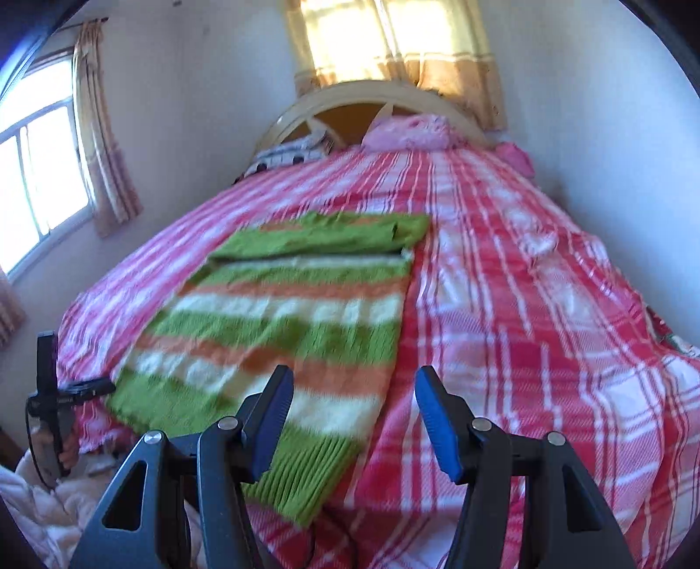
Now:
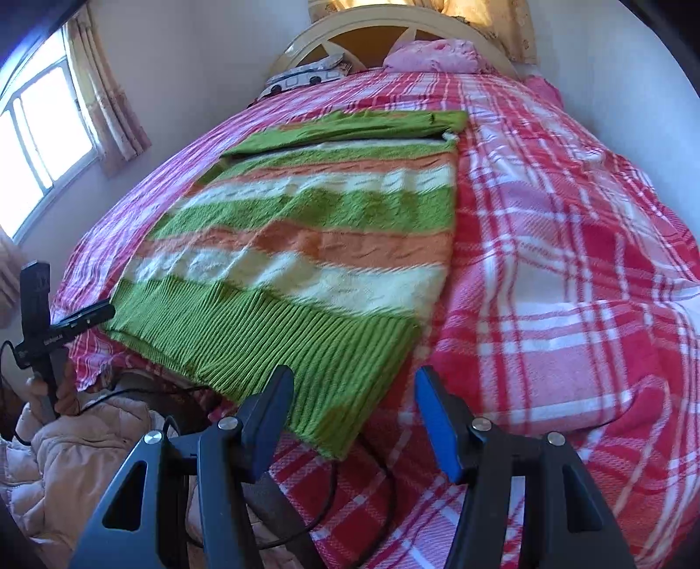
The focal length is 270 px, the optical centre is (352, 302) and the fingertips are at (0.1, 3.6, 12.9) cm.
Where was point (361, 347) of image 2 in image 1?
[318, 458]
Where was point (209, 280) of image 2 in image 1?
[206, 390]
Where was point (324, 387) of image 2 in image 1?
[294, 482]
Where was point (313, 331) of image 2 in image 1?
[287, 443]
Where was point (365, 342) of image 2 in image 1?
[321, 455]
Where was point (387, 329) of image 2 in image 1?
[336, 447]
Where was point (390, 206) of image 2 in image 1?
[347, 340]
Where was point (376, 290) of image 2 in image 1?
[332, 416]
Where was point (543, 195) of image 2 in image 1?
[476, 321]
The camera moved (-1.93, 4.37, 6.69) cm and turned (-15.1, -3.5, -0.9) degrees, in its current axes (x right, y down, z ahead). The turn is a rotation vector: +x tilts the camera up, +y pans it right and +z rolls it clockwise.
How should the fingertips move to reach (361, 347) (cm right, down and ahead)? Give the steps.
Match in image 1: (318, 458)
Lens distortion: too large to triangulate
Depth by eye ≈ 13.7 cm
Right of the camera = (x - centre x) * depth / focal length = (361 - 352) * 13.7 / 270 = 0.5 cm
Down from the camera = (y - centre y) * depth / focal length = (347 - 302) * 13.7 / 270 = 2.3 cm
From the fingertips = (right, down, depth) - fingertips = (0.5, 2.3, 13.7) - (0.1, 3.6, 12.9) = (0.4, -1.3, 0.8) cm
Between the fingers? maybe
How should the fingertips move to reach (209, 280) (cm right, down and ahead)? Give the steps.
Match in image 1: (206, 390)
Lens distortion: too large to triangulate
Depth by eye ≈ 21.6 cm
Right of the camera ≈ -12.8 cm
Down from the camera ≈ -1.9 cm
From the fingertips = (right, down, depth) - fingertips = (-12.8, -1.9, 21.6) - (0.1, 3.6, 12.9) = (-12.9, -5.5, 8.7) cm
Between the fingers? no
